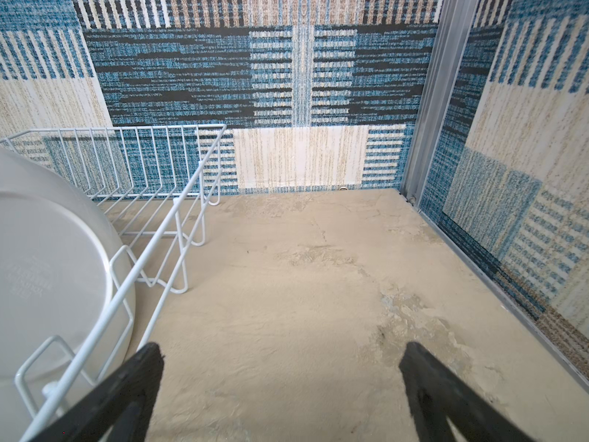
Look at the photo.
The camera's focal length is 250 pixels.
The picture puts pixel [299, 272] at a depth of 12 inches.
Measured in 3D, the distance from pixel [88, 137] to pixel [366, 91] is 20 inches.
From the lens, pixel [366, 91] is about 17 inches away.
From the viewpoint of this photo, pixel [342, 246] is 14 inches away.
Pixel [200, 379] appears at a camera distance of 8 inches.
The camera is separated from pixel [31, 246] by 6 inches.
Measured from the camera, pixel [88, 137] is 17 inches away.
